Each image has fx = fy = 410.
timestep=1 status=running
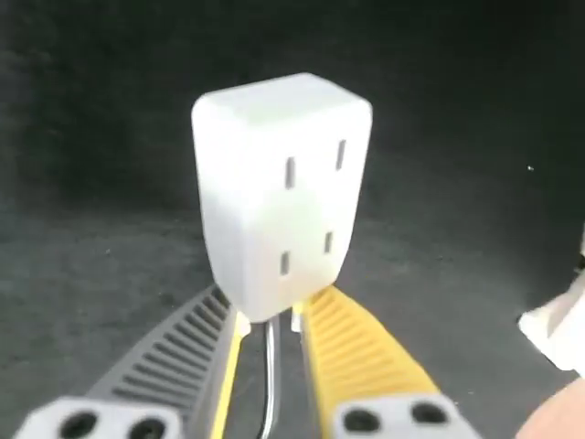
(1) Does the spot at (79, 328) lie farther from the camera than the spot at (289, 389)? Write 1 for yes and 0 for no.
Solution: 0
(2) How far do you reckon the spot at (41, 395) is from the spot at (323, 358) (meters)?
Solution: 0.118 m
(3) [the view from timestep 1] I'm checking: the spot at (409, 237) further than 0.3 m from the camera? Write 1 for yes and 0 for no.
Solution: 0
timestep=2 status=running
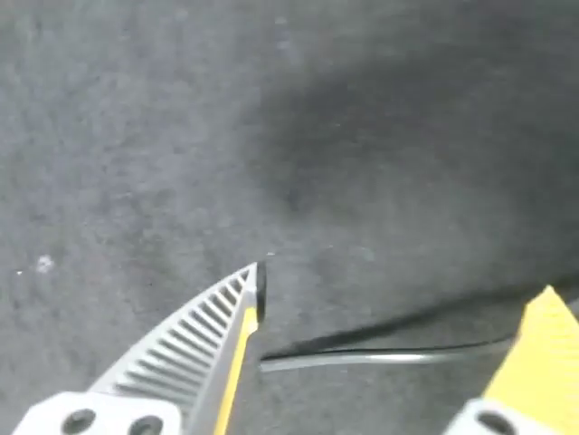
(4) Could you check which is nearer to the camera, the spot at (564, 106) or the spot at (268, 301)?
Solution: the spot at (564, 106)
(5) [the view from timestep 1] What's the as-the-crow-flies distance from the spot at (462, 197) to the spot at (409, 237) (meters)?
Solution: 0.025 m
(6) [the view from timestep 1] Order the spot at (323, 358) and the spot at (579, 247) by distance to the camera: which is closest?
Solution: the spot at (323, 358)
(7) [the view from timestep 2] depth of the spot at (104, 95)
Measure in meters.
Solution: 0.128 m
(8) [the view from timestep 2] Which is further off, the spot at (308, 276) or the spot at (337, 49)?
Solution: the spot at (308, 276)
